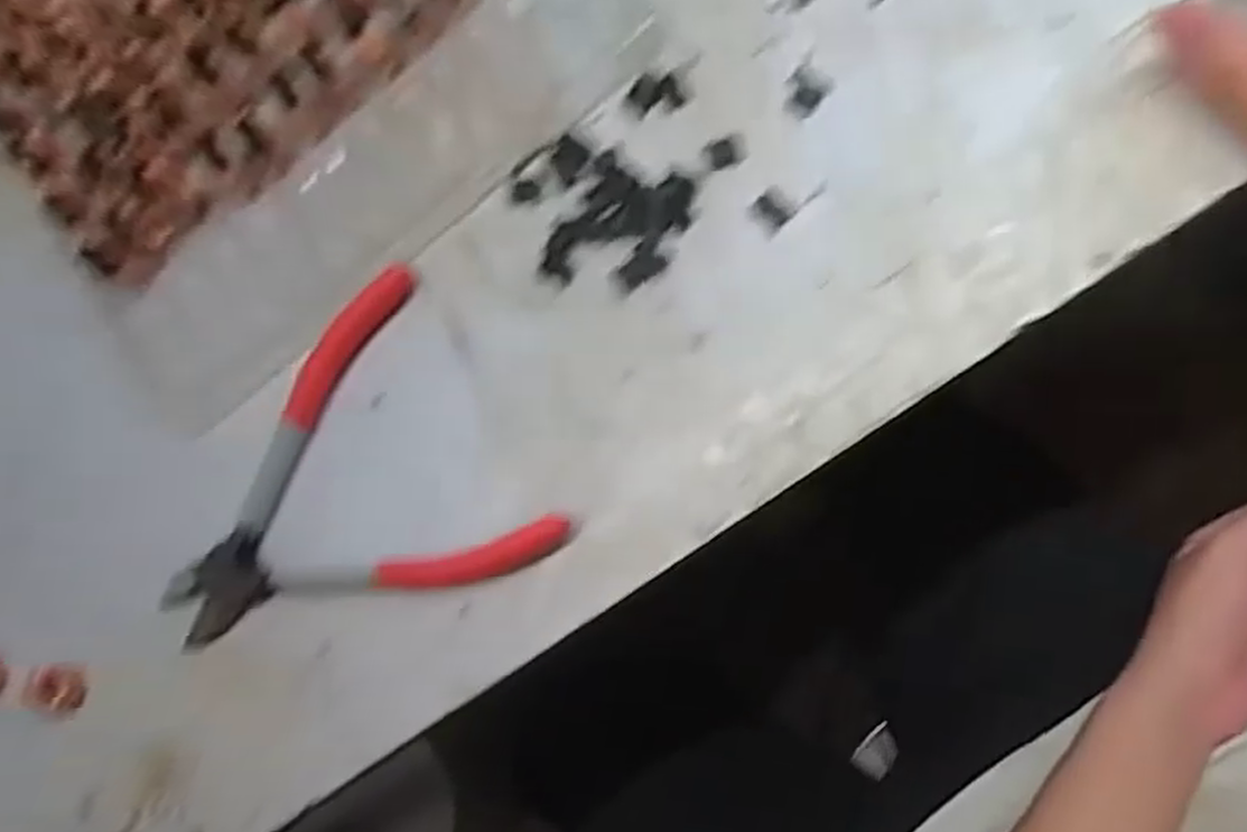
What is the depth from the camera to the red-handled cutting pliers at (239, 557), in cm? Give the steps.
Opposite edges: (407, 266), (188, 649)
Actual size across the view ≈ 15.2 cm
Size in the image = sqrt((407 - 188)^2 + (649 - 266)^2) = 441 px
Focal length ≈ 880 px
Distance = focal length * actual size / size in the image = 880 * 15.2 / 441 = 30.3 cm
